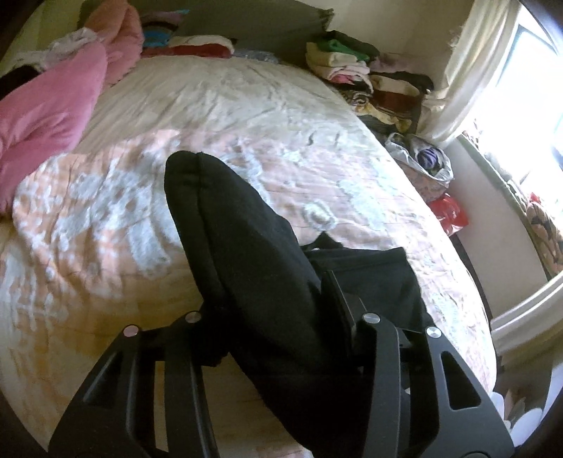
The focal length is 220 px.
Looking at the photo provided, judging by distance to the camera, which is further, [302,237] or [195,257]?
[302,237]

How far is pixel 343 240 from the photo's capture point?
340mm

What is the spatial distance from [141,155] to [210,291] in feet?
1.124

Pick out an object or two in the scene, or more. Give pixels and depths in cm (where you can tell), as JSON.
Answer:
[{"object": "small black knit garment", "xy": [246, 253], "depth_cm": 10.2}, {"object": "crumpled pink blanket", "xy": [45, 105]}]

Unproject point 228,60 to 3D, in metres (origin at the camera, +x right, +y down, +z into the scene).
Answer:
(-0.309, -0.963, 0.981)

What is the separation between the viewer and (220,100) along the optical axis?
0.565 m

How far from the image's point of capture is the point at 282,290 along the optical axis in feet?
0.314

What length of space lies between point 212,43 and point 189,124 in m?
1.113

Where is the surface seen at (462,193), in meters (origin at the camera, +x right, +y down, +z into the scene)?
(1.393, -0.243, 1.224)

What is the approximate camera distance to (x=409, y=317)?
251mm

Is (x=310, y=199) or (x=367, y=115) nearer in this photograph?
(x=310, y=199)

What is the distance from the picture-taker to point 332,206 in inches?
15.19

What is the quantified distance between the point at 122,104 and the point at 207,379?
693 millimetres

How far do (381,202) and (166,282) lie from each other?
1.461 feet

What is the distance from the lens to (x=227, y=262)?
97mm

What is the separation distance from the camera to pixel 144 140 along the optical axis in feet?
1.090

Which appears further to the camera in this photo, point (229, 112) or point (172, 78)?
point (172, 78)

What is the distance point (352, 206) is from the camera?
0.407 m
